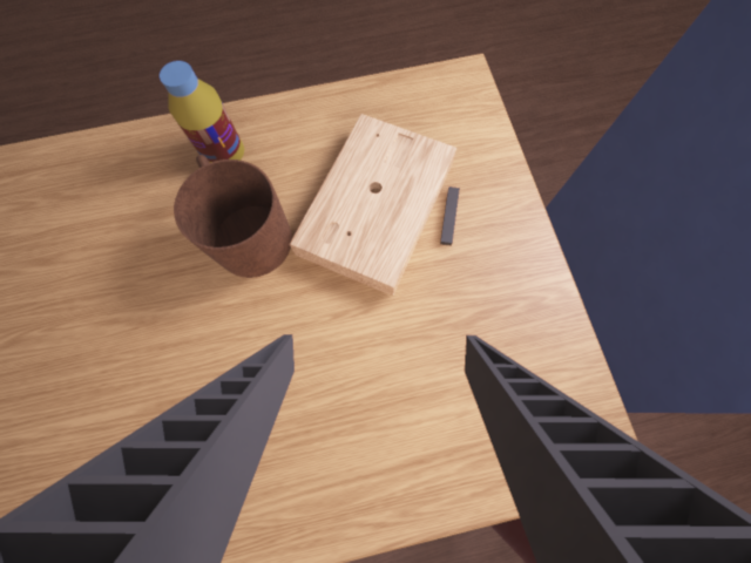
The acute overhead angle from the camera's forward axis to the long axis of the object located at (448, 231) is 13 deg.
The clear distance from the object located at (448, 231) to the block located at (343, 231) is 0.8 centimetres.
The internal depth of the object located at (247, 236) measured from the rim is 8.3 centimetres.
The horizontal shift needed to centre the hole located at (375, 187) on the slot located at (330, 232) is 7.1 centimetres.
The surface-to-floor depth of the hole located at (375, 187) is 1.3 centimetres.
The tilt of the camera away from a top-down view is 18 deg.
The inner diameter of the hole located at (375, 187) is 1.5 centimetres.
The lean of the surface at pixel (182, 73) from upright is 90 deg.
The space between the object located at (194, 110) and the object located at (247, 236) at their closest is 2.3 centimetres.
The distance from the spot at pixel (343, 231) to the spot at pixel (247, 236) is 11.3 centimetres.
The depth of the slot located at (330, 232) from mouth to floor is 0.3 centimetres.
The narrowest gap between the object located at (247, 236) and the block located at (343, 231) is 0.6 centimetres.
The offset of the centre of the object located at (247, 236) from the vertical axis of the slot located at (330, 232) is 9.0 centimetres.
